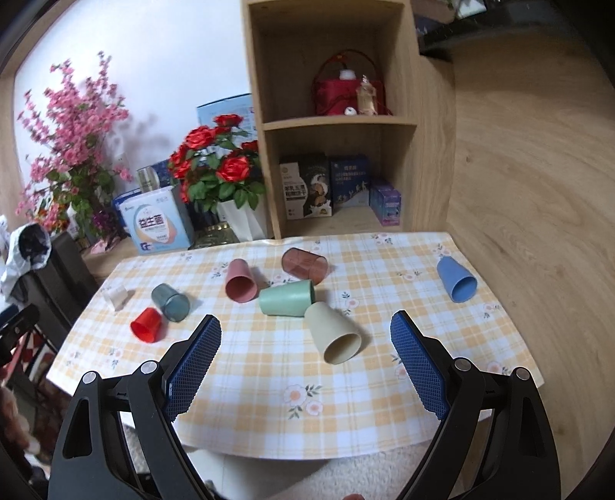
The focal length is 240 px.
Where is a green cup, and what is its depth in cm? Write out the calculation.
Location: (291, 299)
Endpoints: (284, 285), (290, 316)
Apparent size = √((290 - 284)² + (316 - 285)²) = 32 px
Physical size ≈ 6.2 cm
Depth = focal length × physical size / apparent size = 240 × 6.2 / 32 = 46.5 cm
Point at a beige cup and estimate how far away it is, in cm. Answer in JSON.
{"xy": [336, 337], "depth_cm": 34.5}
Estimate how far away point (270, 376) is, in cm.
36.8
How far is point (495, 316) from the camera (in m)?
0.389
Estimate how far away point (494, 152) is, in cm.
37.4
